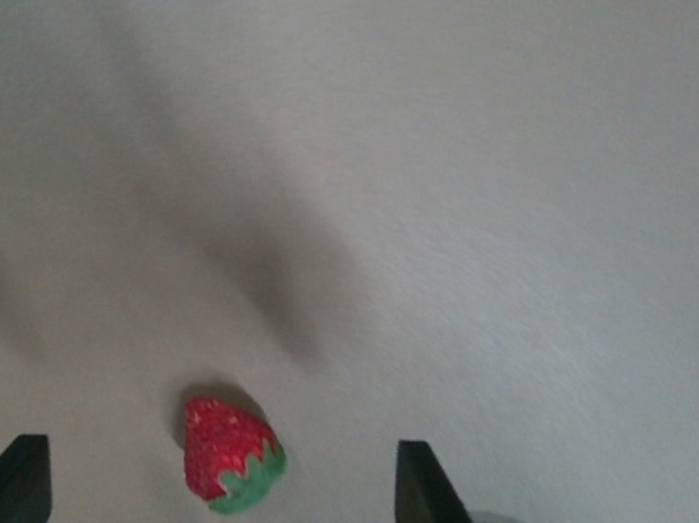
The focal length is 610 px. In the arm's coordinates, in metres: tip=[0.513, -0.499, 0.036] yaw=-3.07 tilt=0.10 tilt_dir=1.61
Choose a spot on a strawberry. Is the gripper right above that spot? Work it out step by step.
Strawberry: at (230, 456)
Going straight down, the gripper lands at: (229, 429)
Offset right in the picture ≈ 0.001 m
Offset up in the picture ≈ -0.006 m
Picture right, in the arm's axes = (cos(yaw), sin(yaw)) = (cos(-3.07), sin(-3.07)) = (-0.997, -0.072)
Picture up, in the arm's axes = (-sin(yaw), cos(yaw)) = (0.072, -0.997)
Move = offset right × picture right + offset up × picture up = 0.001 × (-0.997, -0.072) + (-0.006) × (0.072, -0.997) = (-0.001, 0.006) m
New position = tip + move = (0.513, -0.499) + (-0.001, 0.006) = (0.512, -0.493) m
Distance to move = √((-0.001)² + 0.006²) = 0.006 m
Lined up (within 0.02 m)? 0.006 < 0.02, so yes
